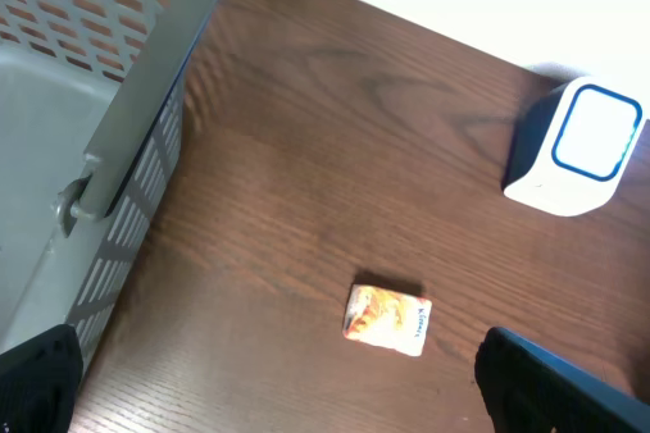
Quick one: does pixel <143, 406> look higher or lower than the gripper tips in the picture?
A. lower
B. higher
A. lower
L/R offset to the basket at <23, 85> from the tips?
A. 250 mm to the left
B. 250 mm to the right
A. 250 mm to the left
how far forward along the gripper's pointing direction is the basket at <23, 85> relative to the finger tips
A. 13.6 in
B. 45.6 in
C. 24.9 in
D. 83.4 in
A. 13.6 in
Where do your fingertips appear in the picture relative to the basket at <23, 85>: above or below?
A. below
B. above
A. below
